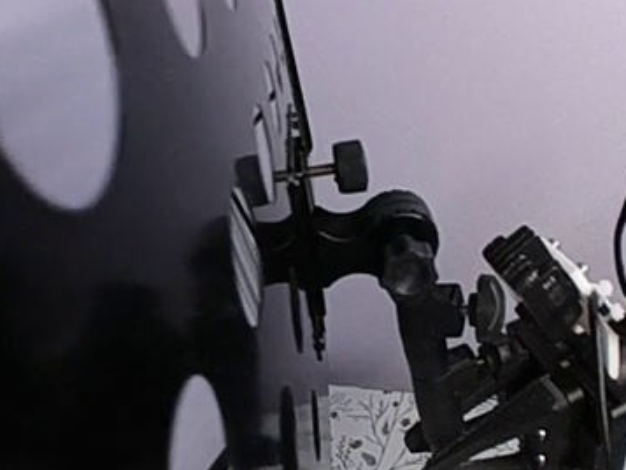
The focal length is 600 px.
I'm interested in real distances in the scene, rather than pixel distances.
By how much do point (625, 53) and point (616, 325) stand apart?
0.37 m

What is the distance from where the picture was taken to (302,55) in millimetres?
684

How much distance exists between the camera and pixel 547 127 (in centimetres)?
61.6

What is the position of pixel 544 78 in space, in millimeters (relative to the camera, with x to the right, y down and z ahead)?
(249, -161, 589)

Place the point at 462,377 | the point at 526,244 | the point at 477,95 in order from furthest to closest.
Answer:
the point at 477,95, the point at 462,377, the point at 526,244

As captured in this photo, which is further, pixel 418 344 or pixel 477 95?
pixel 477 95

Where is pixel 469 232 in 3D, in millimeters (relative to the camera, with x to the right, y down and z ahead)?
(193, -2, 723)

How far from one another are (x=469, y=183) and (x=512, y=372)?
42.4cm

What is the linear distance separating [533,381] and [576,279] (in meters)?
0.06

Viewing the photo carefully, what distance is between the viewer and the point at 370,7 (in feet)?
2.04

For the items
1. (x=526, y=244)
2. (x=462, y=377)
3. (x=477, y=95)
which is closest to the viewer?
(x=526, y=244)

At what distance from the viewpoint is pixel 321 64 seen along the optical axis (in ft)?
2.23

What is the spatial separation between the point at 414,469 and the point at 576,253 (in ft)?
1.09

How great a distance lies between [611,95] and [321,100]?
337 mm

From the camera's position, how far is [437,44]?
615mm

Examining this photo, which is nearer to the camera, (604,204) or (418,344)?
(418,344)

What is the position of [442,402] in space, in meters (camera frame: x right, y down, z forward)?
(0.064, 0.080, 0.278)

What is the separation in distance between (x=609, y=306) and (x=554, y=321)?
0.03 metres

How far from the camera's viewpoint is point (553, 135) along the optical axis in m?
0.62

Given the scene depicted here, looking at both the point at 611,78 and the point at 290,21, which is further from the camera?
the point at 290,21

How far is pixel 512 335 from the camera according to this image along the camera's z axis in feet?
0.96

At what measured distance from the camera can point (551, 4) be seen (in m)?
0.55

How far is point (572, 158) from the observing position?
62.3 cm
